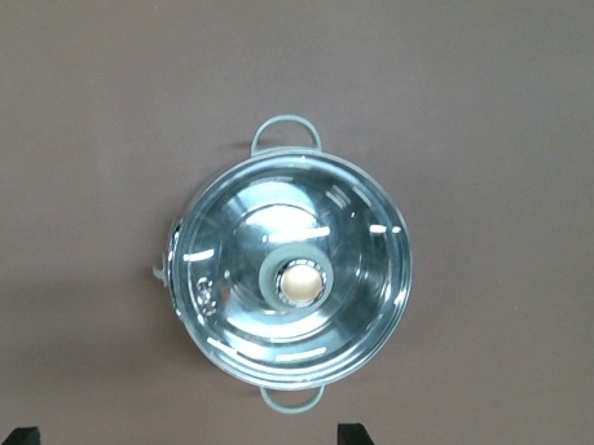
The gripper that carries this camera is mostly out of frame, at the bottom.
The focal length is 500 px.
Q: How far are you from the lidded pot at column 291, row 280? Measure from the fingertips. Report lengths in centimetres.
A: ~30.0 cm.
